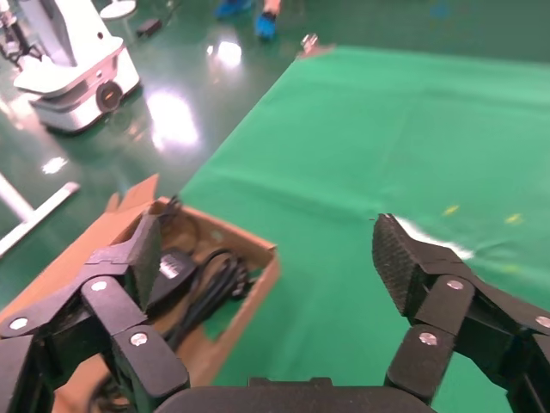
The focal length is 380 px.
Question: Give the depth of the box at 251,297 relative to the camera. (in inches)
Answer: 14.0 inches

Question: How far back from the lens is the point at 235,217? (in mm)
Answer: 479 millimeters

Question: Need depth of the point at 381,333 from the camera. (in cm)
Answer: 36.5 centimeters

